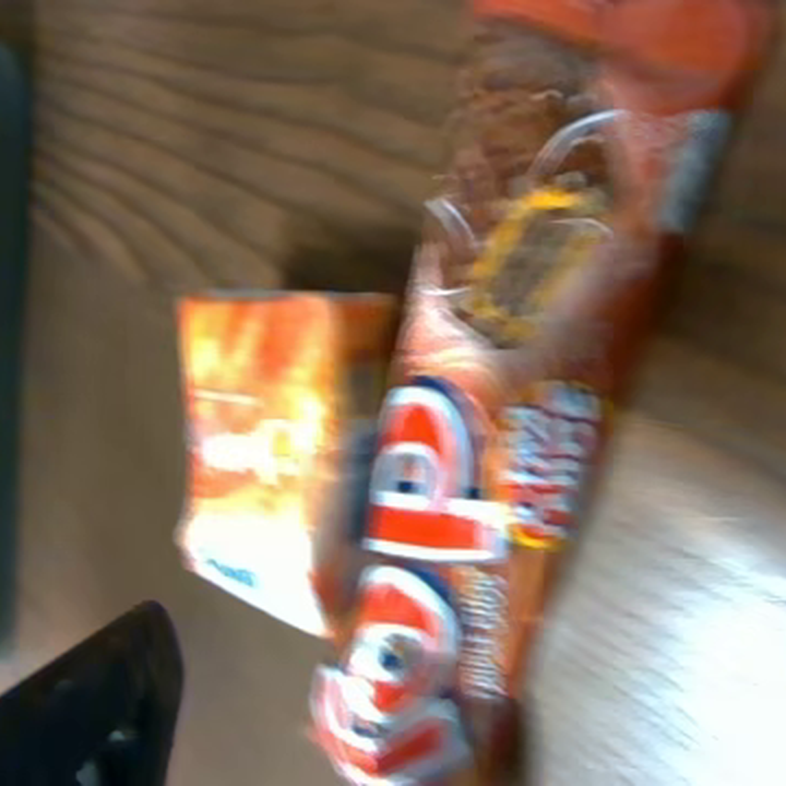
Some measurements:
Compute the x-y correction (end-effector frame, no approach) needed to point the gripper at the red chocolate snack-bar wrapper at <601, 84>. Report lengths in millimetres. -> right: 22; up: 69
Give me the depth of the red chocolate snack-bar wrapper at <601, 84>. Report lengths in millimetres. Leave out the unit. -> 115
